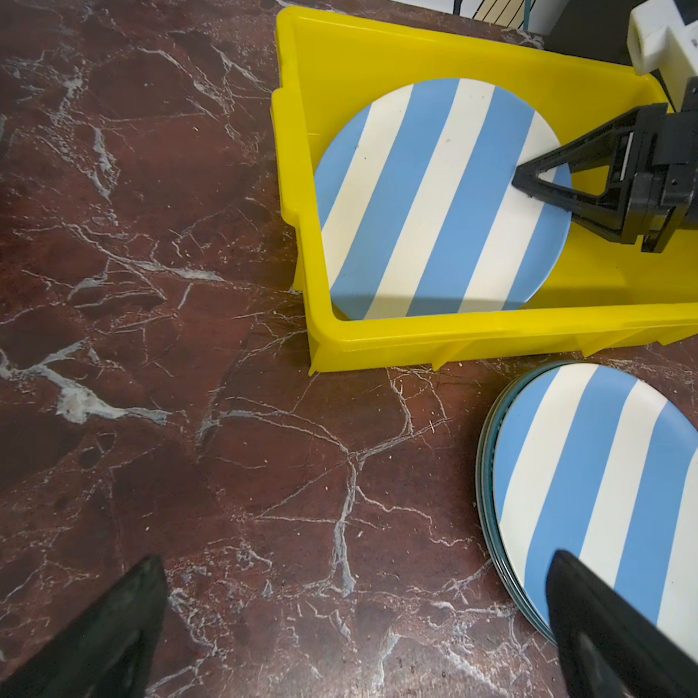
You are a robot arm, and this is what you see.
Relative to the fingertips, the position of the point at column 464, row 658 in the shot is lower.
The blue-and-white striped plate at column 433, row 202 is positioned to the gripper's right.
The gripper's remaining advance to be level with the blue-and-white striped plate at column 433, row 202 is 25.0 centimeters.
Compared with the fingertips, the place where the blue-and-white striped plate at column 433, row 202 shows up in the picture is higher.
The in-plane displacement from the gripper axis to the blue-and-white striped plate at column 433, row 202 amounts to 6.3 centimeters right and 4.4 centimeters up.
